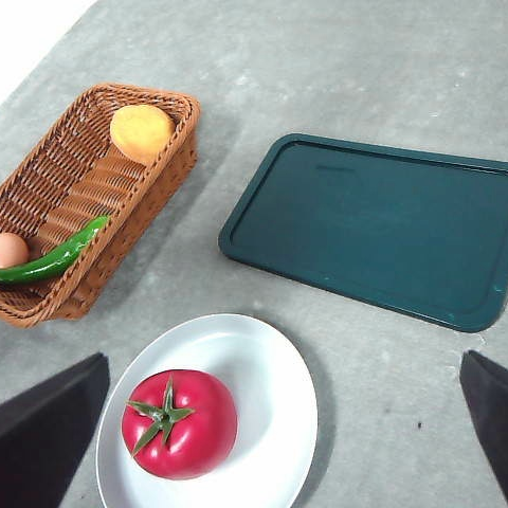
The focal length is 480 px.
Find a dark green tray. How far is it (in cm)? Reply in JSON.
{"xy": [382, 227], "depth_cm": 43.1}
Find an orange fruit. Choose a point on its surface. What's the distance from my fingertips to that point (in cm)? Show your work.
Where the fingertips would meet: pixel (288, 367), depth ≈ 12.3 cm
Orange fruit: pixel (141, 131), depth ≈ 51.1 cm
Ahead = object depth - fingertip depth = 51.1 - 12.3 = 38.8 cm
Right of the fingertips ≈ -15.4 cm
Down from the fingertips ≈ -15.9 cm
Distance = √(ahead² + right² + down²) = √(38.8² + (-15.4)² + (-15.9)²) = 44.7 cm
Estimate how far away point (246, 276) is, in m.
0.454
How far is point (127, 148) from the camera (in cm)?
52.5
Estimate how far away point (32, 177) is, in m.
0.558
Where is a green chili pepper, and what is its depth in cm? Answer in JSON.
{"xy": [44, 259], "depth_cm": 49.5}
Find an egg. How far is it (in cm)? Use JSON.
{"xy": [4, 251], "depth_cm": 50.8}
